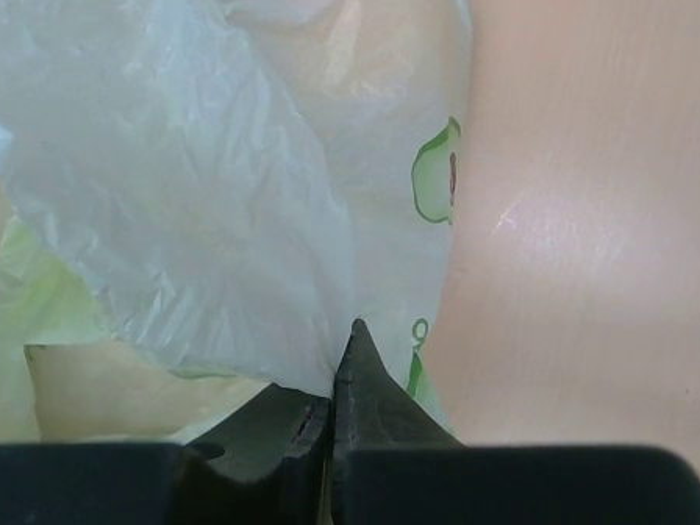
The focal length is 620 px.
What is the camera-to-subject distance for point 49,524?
0.03m

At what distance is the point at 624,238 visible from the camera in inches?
11.41

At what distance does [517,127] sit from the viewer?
294 mm

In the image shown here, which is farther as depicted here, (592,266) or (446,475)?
(592,266)

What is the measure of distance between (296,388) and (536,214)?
221 millimetres

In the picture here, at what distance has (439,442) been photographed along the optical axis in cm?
7.8

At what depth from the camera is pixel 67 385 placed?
297mm

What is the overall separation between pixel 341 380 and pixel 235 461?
0.04 metres

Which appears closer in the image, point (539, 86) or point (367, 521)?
point (367, 521)

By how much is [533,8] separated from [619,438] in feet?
0.69

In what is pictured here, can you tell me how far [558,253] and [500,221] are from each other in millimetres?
32

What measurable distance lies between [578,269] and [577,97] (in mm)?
82

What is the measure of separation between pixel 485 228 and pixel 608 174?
2.51 inches

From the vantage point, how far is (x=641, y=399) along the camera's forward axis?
0.954ft

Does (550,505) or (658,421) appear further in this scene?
(658,421)

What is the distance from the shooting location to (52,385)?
11.68 inches

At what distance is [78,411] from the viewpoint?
29.7 cm

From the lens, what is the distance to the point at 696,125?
0.936 feet

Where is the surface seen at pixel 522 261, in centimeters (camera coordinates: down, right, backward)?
(0.0, 8.3, -29.4)

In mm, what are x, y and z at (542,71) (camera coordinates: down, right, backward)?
(-92, 93, -292)

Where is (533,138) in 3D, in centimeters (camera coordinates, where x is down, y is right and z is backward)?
(-6.0, 8.8, -29.3)
